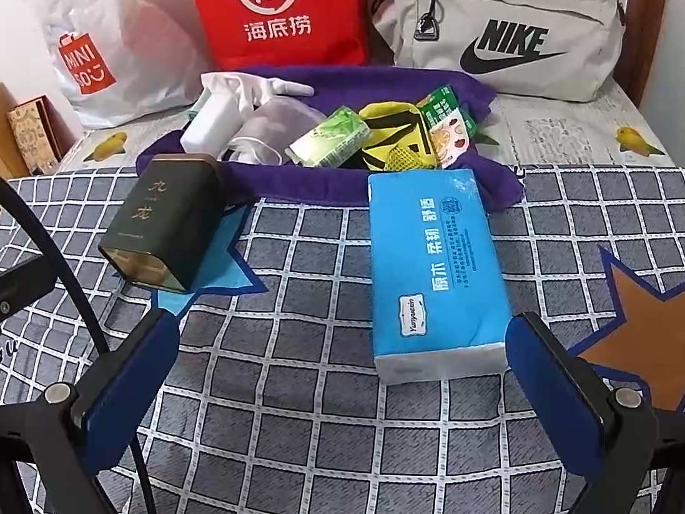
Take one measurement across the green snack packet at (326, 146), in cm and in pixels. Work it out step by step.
Physical size ≈ 7.4 cm
Edges: (301, 165), (362, 119)
Apparent size = √((362 − 301)² + (165 − 119)²) = 76 px
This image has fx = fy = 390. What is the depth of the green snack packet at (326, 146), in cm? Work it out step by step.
Distance = focal length × physical size ÷ apparent size = 390 × 7.4 ÷ 76 = 38.0 cm
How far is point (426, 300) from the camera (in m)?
0.23
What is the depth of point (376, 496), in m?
0.19
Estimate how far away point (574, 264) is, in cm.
28.7
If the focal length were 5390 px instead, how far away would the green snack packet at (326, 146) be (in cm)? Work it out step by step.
Distance = focal length × physical size ÷ apparent size = 5390 × 7.4 ÷ 76 = 524.8 cm
